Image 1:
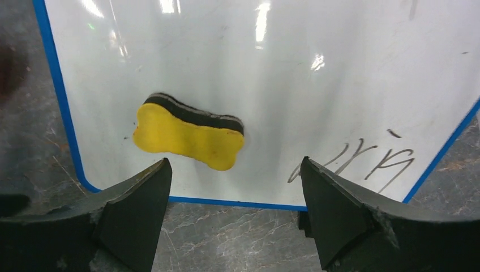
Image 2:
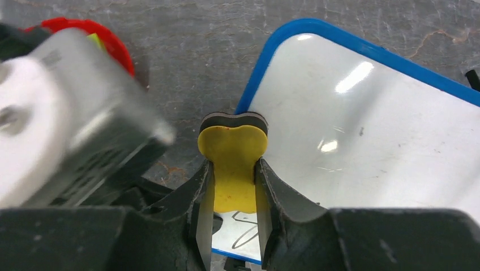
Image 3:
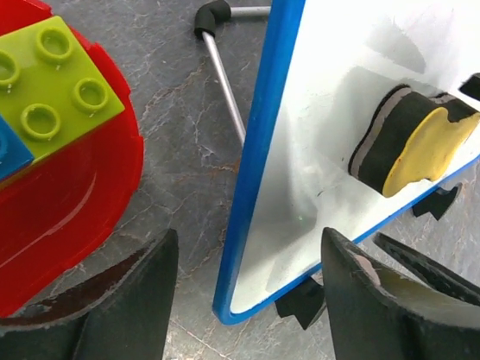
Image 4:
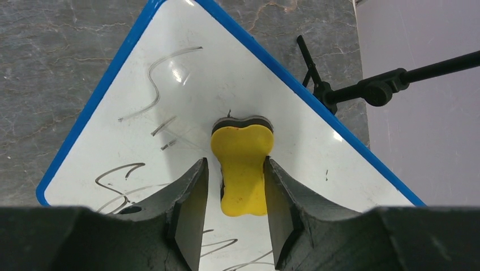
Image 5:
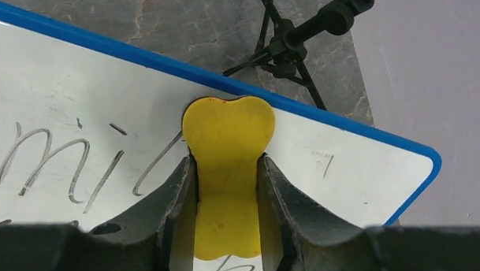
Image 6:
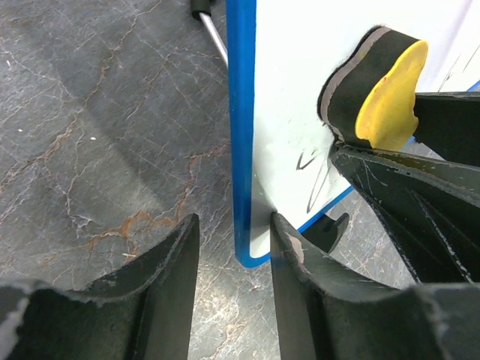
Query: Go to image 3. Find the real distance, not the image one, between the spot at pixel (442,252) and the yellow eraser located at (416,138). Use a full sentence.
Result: The Euclidean distance from the spot at pixel (442,252) to the yellow eraser located at (416,138) measures 0.229 m.
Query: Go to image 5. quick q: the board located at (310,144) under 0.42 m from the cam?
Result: Yep.
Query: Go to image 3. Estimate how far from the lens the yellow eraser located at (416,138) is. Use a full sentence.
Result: The yellow eraser located at (416,138) appears at a camera distance of 0.124 m.
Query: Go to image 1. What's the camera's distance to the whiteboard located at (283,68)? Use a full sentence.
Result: The whiteboard located at (283,68) lies at roughly 0.156 m from the camera.
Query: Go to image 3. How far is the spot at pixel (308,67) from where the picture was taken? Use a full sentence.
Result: The range from the camera to the spot at pixel (308,67) is 0.093 m.
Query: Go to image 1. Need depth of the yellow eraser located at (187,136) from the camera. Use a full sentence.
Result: The range from the camera to the yellow eraser located at (187,136) is 0.166 m.
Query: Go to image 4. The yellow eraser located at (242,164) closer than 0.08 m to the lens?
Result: Nope.
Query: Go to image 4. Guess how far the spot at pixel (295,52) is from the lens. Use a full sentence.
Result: The distance between the lens and the spot at pixel (295,52) is 0.356 m.
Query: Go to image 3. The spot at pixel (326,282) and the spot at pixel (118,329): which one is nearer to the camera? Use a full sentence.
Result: For the spot at pixel (326,282) versus the spot at pixel (118,329), closer to the camera is the spot at pixel (118,329).
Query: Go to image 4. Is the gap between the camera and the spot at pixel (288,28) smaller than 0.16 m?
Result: Nope.
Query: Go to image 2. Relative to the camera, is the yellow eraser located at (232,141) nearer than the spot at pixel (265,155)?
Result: Yep.
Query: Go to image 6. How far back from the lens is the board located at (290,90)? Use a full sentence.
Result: Seen from the camera, the board located at (290,90) lies at a depth of 0.100 m.
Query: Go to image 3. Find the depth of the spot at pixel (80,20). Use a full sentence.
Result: The distance from the camera to the spot at pixel (80,20) comes out to 0.162 m.
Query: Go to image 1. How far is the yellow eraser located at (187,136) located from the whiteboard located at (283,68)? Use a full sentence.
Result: distance from the yellow eraser located at (187,136) to the whiteboard located at (283,68) is roughly 0.078 m
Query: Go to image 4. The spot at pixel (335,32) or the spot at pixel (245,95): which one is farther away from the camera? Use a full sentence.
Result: Of the pair the spot at pixel (335,32) and the spot at pixel (245,95), the one farther out is the spot at pixel (335,32).
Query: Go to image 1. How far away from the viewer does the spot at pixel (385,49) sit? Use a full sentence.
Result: The estimated depth of the spot at pixel (385,49) from the camera is 0.153 m.
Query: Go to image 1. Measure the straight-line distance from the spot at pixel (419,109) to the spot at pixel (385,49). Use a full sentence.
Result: A straight line from the spot at pixel (419,109) to the spot at pixel (385,49) would be 0.058 m long.
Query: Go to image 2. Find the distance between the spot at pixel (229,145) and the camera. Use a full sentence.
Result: Along the camera's viewing axis, the spot at pixel (229,145) is 0.131 m out.
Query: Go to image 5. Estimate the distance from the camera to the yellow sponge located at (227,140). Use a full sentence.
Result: In camera coordinates, the yellow sponge located at (227,140) has a depth of 0.136 m.
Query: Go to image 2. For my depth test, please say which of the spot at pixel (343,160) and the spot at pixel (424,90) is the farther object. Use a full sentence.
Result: Measured from the camera, the farther of the spot at pixel (343,160) and the spot at pixel (424,90) is the spot at pixel (343,160).
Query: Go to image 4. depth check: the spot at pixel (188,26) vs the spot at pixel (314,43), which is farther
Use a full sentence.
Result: Between the spot at pixel (314,43) and the spot at pixel (188,26), the one that lies farther from the camera is the spot at pixel (314,43).
